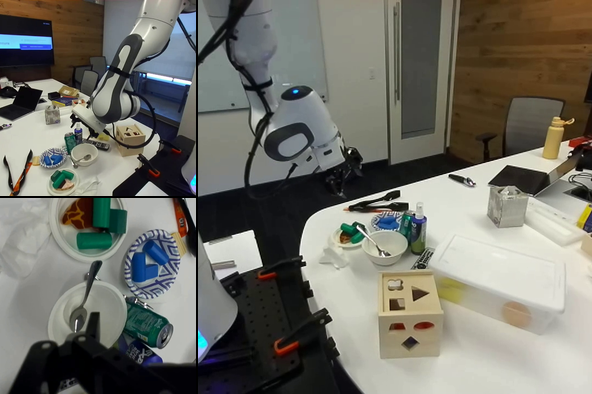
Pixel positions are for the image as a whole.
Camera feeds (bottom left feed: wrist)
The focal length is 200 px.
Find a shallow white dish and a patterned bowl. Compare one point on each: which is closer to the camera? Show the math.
Shallow white dish: pixel (68, 242), depth ~ 36.3 cm
Patterned bowl: pixel (168, 278), depth ~ 47.6 cm
Depths: 36.3 < 47.6
Closer: shallow white dish
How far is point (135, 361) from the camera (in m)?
0.09
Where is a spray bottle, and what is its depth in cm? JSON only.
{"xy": [142, 354], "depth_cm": 35.5}
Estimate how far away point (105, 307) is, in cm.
39.0
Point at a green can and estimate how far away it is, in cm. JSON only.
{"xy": [145, 323], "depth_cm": 36.3}
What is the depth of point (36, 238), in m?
0.32
